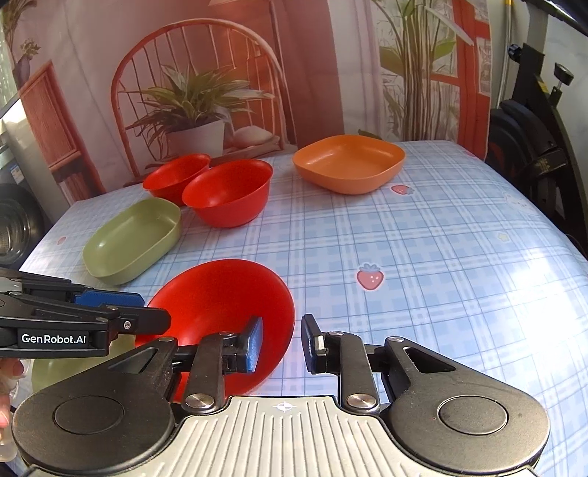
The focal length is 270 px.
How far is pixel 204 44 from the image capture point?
0.421m

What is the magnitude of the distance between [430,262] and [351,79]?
448 mm

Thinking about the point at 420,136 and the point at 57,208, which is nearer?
the point at 420,136

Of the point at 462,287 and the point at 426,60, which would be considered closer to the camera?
the point at 462,287

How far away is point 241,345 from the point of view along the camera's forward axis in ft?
0.310

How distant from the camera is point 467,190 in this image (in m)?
0.314

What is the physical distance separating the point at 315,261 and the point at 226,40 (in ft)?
1.595

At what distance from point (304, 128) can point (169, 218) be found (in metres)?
0.384

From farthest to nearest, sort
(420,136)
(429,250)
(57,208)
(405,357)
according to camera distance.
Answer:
(57,208)
(420,136)
(429,250)
(405,357)

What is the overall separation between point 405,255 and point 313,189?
0.170m

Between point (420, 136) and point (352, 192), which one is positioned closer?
point (352, 192)

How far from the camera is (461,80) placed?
1.406 feet

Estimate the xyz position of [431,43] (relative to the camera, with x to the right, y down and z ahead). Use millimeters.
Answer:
(320, -453, 385)

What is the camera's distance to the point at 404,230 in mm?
280

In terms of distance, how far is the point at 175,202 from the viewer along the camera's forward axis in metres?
0.387

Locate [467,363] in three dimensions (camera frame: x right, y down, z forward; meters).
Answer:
(0.142, 0.082, 0.163)

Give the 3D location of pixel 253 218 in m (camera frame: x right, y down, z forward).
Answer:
(-0.034, -0.046, 0.333)

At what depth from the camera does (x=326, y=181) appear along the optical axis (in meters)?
0.332

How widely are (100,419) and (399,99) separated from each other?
0.663m

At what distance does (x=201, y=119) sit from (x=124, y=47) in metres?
0.273

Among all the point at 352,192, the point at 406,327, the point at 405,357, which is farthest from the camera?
the point at 352,192

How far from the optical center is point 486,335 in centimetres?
17.4

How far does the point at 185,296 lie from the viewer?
0.196m
